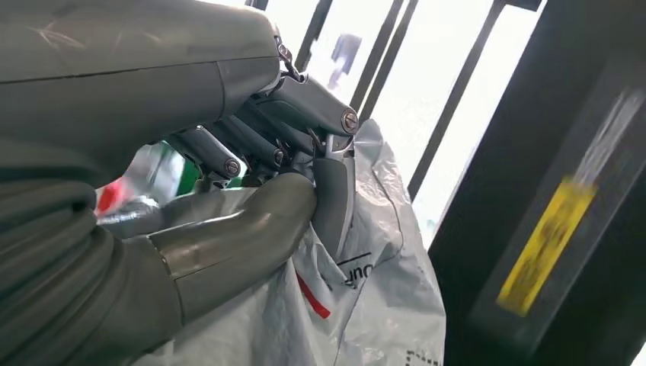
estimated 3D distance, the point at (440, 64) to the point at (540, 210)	88 in
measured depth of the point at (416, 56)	89 in
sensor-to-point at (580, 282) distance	9 in
